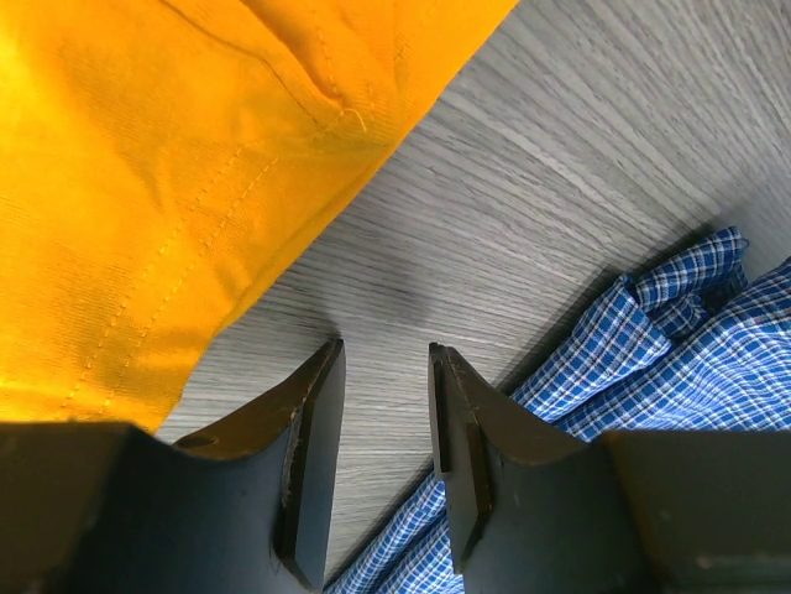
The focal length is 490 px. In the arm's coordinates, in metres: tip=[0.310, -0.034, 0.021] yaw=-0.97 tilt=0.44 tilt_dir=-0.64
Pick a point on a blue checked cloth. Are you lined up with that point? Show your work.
Blue checked cloth: at (682, 347)
Going straight down, the gripper lands at: (377, 336)
Error right in the image ≈ 0.105 m
Error up in the image ≈ -0.018 m
Image right, in the arm's axes = (cos(yaw), sin(yaw)) = (cos(-0.97), sin(-0.97)) = (0.565, -0.825)
Image up, in the arm's axes = (-sin(yaw), cos(yaw)) = (0.825, 0.565)
Move = error right × image right + error up × image up = 0.105 × (0.565, -0.825) + (-0.018) × (0.825, 0.565) = (0.044, -0.097) m
Goal = tip + move = (0.310, -0.034) + (0.044, -0.097) = (0.354, -0.131) m
Length of the move = √(0.044² + (-0.097)²) = 0.107 m
Lined up (within 0.02 m)? 0.107 ≥ 0.02, so no
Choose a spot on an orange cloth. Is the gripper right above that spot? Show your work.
Orange cloth: at (186, 139)
Going straight down, the gripper lands at: (377, 336)
Error right in the image ≈ -0.039 m
Error up in the image ≈ 0.074 m
Image right, in the arm's axes = (cos(yaw), sin(yaw)) = (cos(-0.97), sin(-0.97)) = (0.565, -0.825)
Image up, in the arm's axes = (-sin(yaw), cos(yaw)) = (0.825, 0.565)
Move = error right × image right + error up × image up = -0.039 × (0.565, -0.825) + 0.074 × (0.825, 0.565) = (0.039, 0.074) m
Goal = tip + move = (0.310, -0.034) + (0.039, 0.074) = (0.349, 0.040) m
Length of the move = √(0.039² + 0.074²) = 0.084 m
Lined up (within 0.02 m)? 0.084 ≥ 0.02, so no
